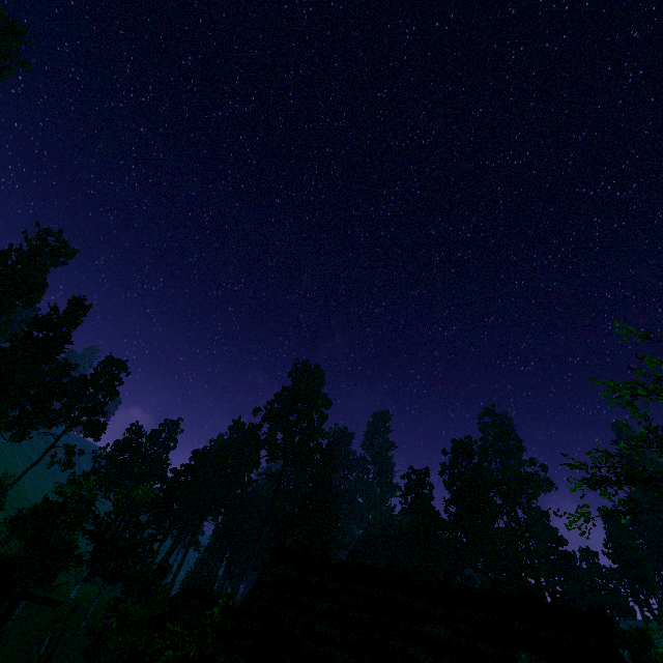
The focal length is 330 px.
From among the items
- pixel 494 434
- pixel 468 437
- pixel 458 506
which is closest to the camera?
pixel 458 506

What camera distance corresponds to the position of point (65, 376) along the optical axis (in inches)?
2130

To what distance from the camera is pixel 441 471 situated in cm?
6869

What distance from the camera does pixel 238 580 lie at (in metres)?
54.8

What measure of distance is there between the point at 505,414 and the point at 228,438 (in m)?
65.0

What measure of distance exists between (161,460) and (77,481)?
35.9 meters

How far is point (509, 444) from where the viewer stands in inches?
2936

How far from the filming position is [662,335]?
10.7m

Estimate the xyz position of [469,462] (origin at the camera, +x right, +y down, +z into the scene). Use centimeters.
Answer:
(2884, 2733, 6912)

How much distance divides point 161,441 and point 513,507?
75.3m

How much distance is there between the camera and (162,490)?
56094 millimetres

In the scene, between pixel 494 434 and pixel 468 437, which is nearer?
pixel 468 437

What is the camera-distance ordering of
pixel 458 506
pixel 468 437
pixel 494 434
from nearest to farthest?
pixel 458 506, pixel 468 437, pixel 494 434

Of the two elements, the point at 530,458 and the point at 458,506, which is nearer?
the point at 458,506

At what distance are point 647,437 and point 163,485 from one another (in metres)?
67.9

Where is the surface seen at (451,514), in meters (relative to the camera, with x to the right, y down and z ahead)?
(24.36, 37.23, 67.50)

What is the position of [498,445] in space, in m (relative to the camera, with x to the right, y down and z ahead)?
(37.85, 25.90, 75.00)

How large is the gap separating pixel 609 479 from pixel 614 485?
0.54 metres

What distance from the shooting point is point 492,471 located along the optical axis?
7344 centimetres

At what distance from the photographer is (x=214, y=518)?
2788 inches

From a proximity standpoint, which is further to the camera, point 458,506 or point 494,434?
point 494,434

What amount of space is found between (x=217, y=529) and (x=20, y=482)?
5333cm

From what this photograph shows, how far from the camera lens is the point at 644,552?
70.3 meters
